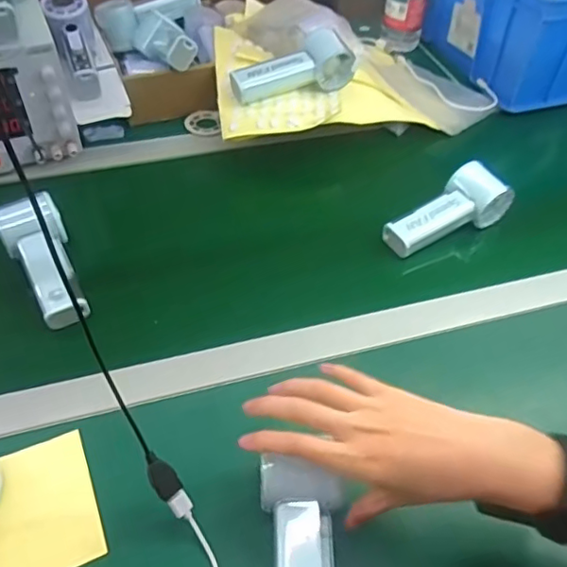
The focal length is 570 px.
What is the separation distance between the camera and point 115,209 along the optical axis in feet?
2.68

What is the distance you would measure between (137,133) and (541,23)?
0.56m

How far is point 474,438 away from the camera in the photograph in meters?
0.35

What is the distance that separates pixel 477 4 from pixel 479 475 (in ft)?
2.44

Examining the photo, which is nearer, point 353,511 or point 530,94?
point 353,511

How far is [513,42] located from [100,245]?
65.4cm

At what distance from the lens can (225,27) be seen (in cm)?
84.9

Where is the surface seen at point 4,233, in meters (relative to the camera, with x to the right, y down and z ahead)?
(-0.282, -0.050, 0.571)

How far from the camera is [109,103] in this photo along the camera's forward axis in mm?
709

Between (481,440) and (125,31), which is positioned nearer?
(481,440)

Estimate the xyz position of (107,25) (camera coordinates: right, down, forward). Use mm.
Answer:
(-257, -376, 825)

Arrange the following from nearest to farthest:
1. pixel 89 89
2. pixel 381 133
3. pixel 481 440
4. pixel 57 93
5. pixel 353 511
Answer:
1. pixel 481 440
2. pixel 353 511
3. pixel 57 93
4. pixel 89 89
5. pixel 381 133

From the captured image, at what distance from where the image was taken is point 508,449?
0.35 meters

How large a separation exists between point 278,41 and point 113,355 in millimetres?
529

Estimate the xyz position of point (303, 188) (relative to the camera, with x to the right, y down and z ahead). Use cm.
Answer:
(3.1, -14.5, 86.4)

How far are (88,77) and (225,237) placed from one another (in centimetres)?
30.5

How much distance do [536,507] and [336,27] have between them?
62.7 cm

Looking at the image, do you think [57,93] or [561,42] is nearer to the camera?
[57,93]

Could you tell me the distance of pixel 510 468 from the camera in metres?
0.34

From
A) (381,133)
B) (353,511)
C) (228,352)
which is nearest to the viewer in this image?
(353,511)

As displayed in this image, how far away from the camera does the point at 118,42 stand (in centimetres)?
82.0

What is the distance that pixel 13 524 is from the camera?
1.398ft

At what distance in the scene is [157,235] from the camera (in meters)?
0.86
